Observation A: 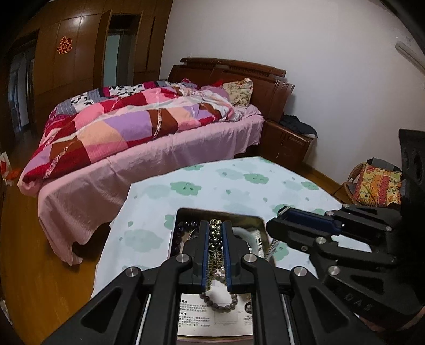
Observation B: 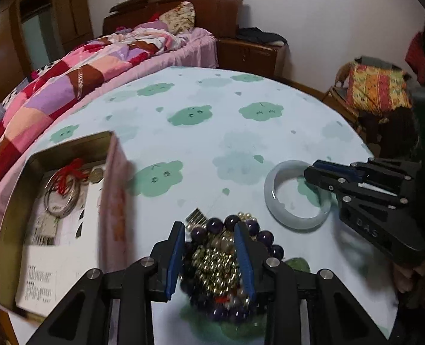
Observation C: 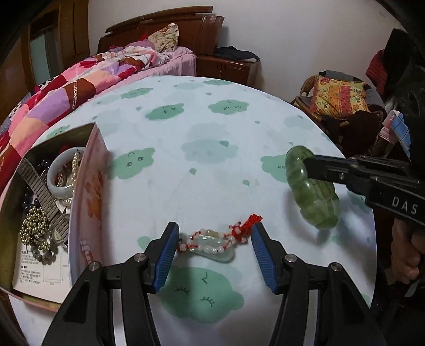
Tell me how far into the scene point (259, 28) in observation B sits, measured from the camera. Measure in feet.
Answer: Approx. 4.3 ft.
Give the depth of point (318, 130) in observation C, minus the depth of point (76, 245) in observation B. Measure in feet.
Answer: 0.3 ft.
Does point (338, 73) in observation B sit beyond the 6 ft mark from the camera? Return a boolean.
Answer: False
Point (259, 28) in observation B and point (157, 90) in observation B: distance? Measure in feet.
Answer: Approx. 5.5 ft.
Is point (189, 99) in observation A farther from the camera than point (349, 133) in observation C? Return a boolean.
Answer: True
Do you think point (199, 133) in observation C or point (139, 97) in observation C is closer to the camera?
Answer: Point (199, 133) in observation C.
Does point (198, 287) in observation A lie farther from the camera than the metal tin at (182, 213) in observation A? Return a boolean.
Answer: False
